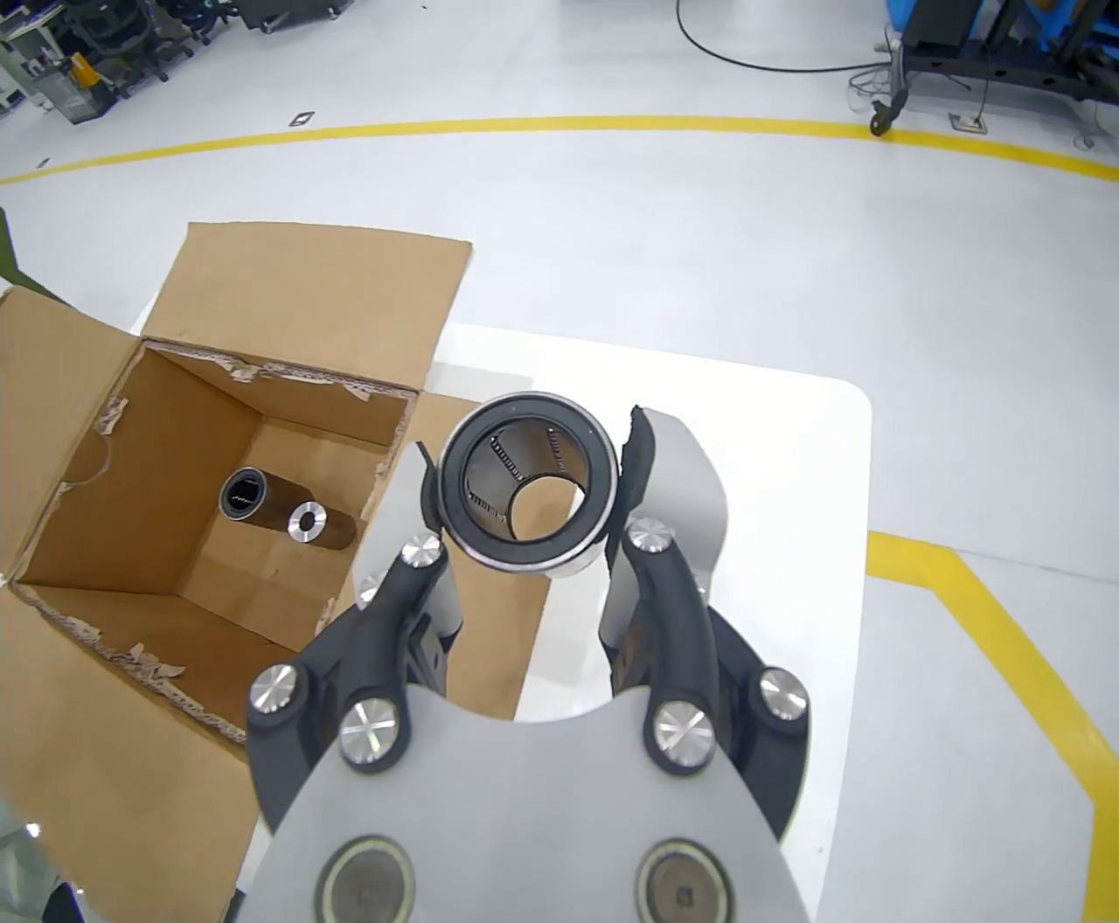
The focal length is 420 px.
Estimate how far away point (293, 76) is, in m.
2.212
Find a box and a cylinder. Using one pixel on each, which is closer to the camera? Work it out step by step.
Box: at (285, 347), depth ≈ 31.2 cm
Cylinder: at (258, 498), depth ≈ 36.8 cm
Comparison: 31.2 < 36.8
Closer to the camera: box
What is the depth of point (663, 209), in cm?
140.5
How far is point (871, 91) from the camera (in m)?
1.501
